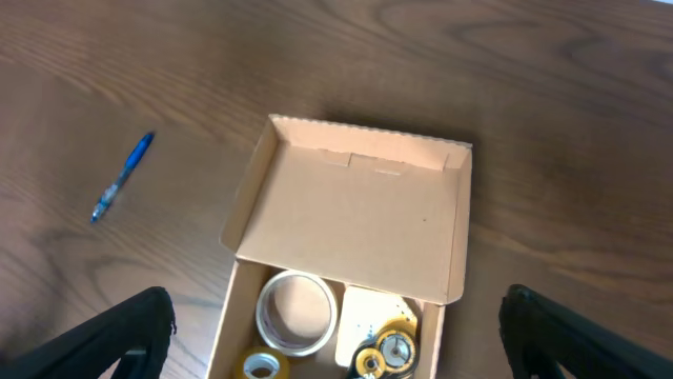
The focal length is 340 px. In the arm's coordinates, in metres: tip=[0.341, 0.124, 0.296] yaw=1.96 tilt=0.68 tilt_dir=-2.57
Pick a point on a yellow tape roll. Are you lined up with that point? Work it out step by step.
Yellow tape roll: pixel (263, 362)
Going straight down, the gripper lands at: (369, 285)
Offset right in the picture ≈ -0.112 m
Offset up in the picture ≈ -0.080 m
Picture right, in the arm's axes = (cos(yaw), sin(yaw)) = (cos(1.96), sin(1.96)) = (-0.379, 0.925)
Picture up, in the arm's axes = (-sin(yaw), cos(yaw)) = (-0.925, -0.379)
Move = offset right × picture right + offset up × picture up = -0.112 × (-0.379, 0.925) + (-0.080) × (-0.925, -0.379) = (0.116, -0.073) m
Goal = tip + move = (0.341, 0.124) + (0.116, -0.073) = (0.457, 0.051) m
Distance to move = √(0.116² + (-0.073)²) = 0.137 m
Lined up (within 0.02 m)? 0.137 ≥ 0.02, so no
